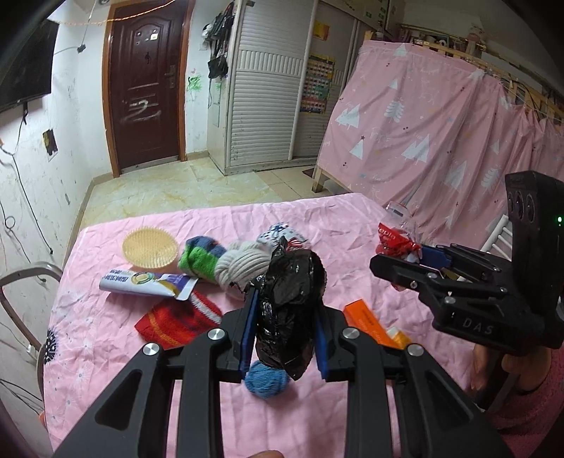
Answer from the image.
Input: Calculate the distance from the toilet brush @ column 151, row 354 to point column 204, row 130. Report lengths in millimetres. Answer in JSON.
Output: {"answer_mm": null}
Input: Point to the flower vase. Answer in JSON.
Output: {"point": null}
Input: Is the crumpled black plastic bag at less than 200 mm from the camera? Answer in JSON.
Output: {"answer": true}
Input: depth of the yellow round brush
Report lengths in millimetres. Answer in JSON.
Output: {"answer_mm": 229}
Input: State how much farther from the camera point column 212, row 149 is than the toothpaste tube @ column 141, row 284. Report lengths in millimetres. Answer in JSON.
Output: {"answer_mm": 1959}
